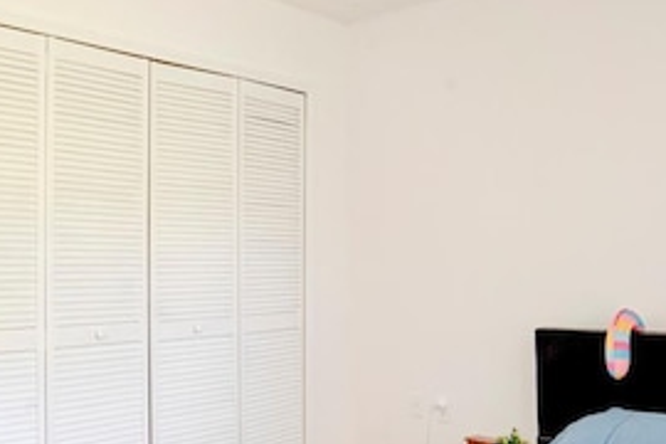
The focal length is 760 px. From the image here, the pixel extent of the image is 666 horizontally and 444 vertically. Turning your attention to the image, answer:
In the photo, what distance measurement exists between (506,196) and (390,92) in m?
0.95

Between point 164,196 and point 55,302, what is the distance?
2.25ft

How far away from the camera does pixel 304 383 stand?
4.09 m

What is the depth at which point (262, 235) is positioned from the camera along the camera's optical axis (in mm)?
3921

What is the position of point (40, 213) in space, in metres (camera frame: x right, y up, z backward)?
(-1.16, 0.03, -3.07)

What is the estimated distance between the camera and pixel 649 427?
8.54 ft

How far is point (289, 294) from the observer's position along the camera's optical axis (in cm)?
405

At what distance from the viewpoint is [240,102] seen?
3828mm

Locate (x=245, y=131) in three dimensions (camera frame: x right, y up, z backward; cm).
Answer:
(-43, 45, -384)

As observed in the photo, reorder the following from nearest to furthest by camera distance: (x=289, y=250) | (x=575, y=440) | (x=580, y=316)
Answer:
(x=575, y=440) < (x=580, y=316) < (x=289, y=250)

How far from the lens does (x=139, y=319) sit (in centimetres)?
337

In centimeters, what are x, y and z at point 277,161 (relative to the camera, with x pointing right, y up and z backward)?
(-29, 31, -400)

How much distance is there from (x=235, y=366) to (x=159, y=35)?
1.61 meters

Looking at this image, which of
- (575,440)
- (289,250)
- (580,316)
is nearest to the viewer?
(575,440)

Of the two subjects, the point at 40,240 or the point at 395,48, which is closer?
the point at 40,240

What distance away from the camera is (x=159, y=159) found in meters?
3.48

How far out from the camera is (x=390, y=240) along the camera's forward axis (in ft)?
13.6

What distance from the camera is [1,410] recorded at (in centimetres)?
294

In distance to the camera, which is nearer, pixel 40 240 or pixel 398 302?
pixel 40 240

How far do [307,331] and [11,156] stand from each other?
179 centimetres

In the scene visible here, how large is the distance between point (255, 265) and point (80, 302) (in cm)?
96

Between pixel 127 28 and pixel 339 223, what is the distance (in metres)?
1.59

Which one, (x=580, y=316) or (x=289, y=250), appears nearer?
(x=580, y=316)
